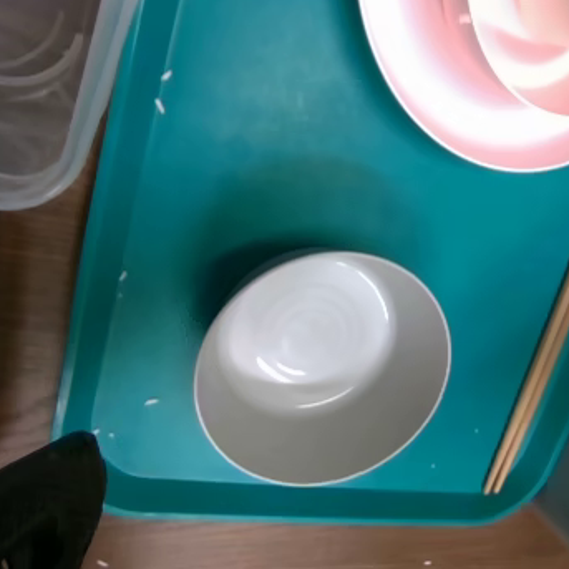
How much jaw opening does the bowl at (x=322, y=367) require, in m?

0.119 metres

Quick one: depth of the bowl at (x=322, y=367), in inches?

11.6 inches

